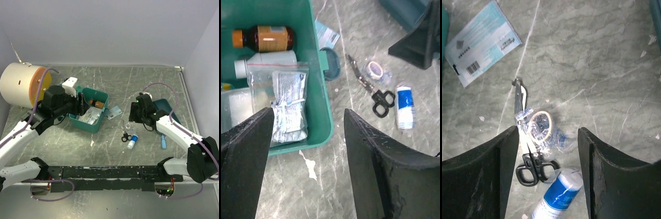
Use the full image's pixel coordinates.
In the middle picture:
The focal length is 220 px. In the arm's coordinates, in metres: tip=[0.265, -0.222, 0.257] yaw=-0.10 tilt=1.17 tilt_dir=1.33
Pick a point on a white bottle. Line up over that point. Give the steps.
White bottle: at (267, 59)
Spot straight below the gripper: (283, 132)
Error right in the picture ≈ -0.027 m
Error up in the picture ≈ 0.116 m
Picture right, in the arm's axes = (cos(yaw), sin(yaw)) = (cos(-0.10), sin(-0.10)) = (0.995, -0.100)
Picture up, in the arm's axes = (-sin(yaw), cos(yaw)) = (0.100, 0.995)
Move = error right · picture right + error up · picture up = -0.027 · (0.995, -0.100) + 0.116 · (0.100, 0.995) = (-0.015, 0.118) m
Goal = tip + move = (0.265, -0.222) + (-0.015, 0.118) = (0.250, -0.104) m
Distance to move = √((-0.015)² + 0.118²) = 0.119 m
Lined up before the move (within 0.02 m)? 0.119 ≥ 0.02, so no
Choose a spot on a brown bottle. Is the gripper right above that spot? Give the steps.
Brown bottle: at (264, 38)
Spot straight below the gripper: (283, 132)
Error right in the picture ≈ -0.034 m
Error up in the picture ≈ 0.151 m
Picture right, in the arm's axes = (cos(yaw), sin(yaw)) = (cos(-0.10), sin(-0.10)) = (0.995, -0.100)
Picture up, in the arm's axes = (-sin(yaw), cos(yaw)) = (0.100, 0.995)
Move = error right · picture right + error up · picture up = -0.034 · (0.995, -0.100) + 0.151 · (0.100, 0.995) = (-0.019, 0.154) m
Goal = tip + move = (0.265, -0.222) + (-0.019, 0.154) = (0.246, -0.068) m
Distance to move = √((-0.019)² + 0.154²) = 0.155 m
Lined up (within 0.02 m)? 0.155 ≥ 0.02, so no
